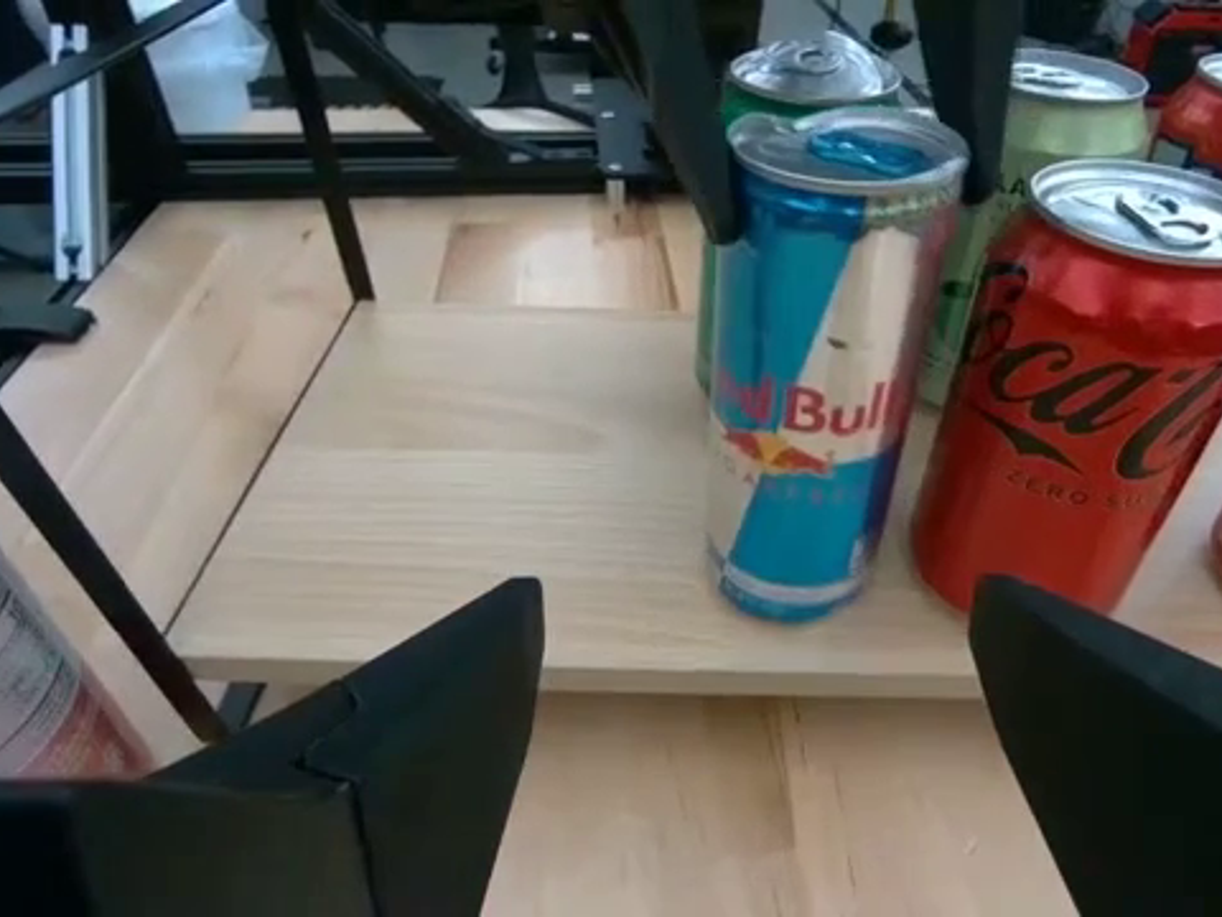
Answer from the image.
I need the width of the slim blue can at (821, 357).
roughly 4.9 centimeters

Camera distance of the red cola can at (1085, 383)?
roughly 18.5 centimeters

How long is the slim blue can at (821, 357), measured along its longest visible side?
roughly 14.0 centimeters

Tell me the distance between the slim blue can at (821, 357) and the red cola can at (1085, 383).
roughly 6.0 centimeters

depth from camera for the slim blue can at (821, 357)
roughly 18.5 centimeters

